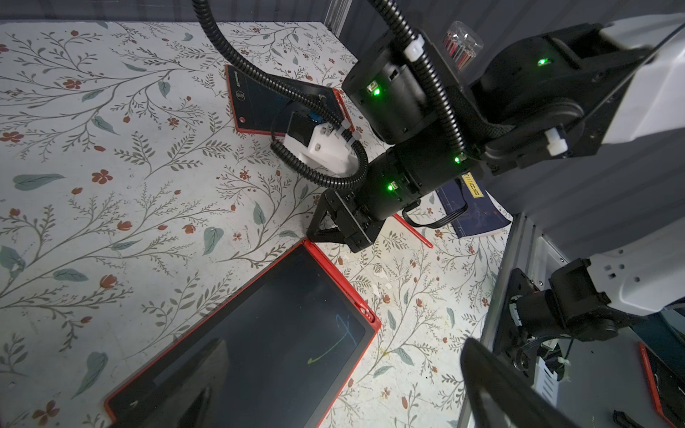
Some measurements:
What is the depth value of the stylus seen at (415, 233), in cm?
About 42 cm.
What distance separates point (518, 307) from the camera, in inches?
16 in from the camera.
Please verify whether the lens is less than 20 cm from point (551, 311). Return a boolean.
false
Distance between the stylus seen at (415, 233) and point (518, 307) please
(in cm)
About 21 cm, straight-line.
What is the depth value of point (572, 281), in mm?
It's 342 mm away.
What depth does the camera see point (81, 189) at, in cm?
Roughly 24 cm.
